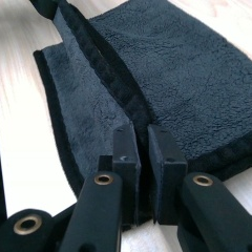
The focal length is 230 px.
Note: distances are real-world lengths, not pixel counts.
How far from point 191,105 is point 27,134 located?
0.128 meters

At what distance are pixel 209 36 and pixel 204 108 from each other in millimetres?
82

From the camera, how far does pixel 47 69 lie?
217mm

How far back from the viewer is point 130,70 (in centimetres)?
18.0

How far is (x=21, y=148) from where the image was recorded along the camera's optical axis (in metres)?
0.176

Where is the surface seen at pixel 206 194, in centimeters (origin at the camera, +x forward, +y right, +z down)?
(6.3, 2.2, 1.9)

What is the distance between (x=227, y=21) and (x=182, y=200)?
210 mm

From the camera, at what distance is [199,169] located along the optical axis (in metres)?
0.102

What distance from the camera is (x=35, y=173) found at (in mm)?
161

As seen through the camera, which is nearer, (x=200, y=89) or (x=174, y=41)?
(x=200, y=89)

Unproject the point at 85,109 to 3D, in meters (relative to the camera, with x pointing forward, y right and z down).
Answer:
(0.173, -0.031, -0.012)

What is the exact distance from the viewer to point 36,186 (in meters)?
0.155

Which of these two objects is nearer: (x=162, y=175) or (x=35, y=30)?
(x=162, y=175)

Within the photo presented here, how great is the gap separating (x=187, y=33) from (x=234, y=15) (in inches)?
2.59

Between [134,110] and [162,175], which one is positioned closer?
[162,175]

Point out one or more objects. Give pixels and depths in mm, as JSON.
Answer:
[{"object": "towel", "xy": [189, 68], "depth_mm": 173}]

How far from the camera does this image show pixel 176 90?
0.532 feet

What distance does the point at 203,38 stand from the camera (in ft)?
0.624
